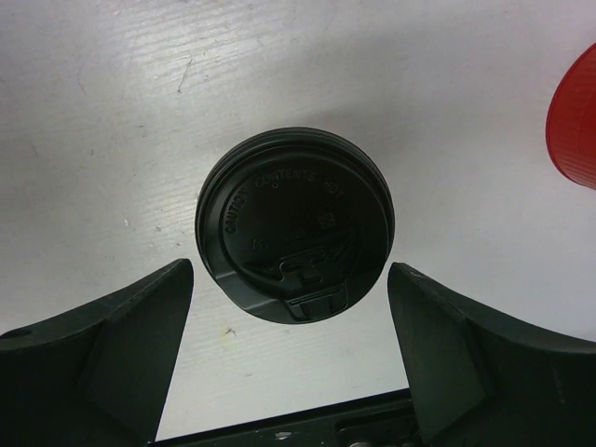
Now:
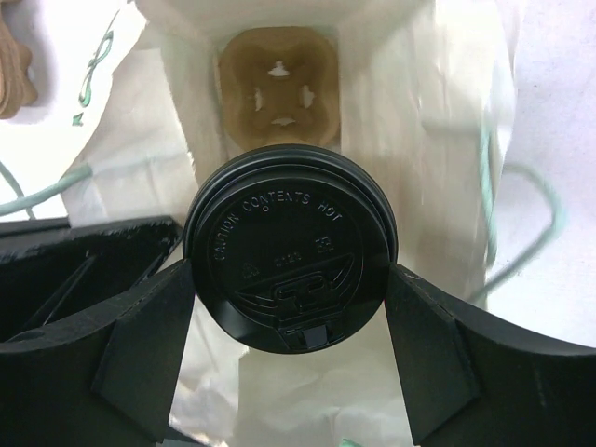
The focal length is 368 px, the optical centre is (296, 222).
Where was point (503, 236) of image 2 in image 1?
hidden
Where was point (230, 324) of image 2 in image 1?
moved
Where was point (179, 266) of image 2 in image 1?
on the gripper
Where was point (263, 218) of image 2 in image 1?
moved
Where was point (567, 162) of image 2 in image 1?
[430, 102]
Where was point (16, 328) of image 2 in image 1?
moved
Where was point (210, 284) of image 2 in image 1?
moved
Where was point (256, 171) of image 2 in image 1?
moved
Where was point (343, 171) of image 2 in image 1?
moved
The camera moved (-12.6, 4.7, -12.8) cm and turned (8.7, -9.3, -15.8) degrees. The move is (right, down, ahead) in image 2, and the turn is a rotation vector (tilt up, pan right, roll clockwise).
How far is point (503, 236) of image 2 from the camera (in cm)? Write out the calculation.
Same point in image 1: hidden, so can't triangulate
Estimated depth ~ 37.5 cm
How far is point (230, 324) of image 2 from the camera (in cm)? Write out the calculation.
Same point in image 1: it moved, so can't triangulate
Estimated depth ~ 14.7 cm
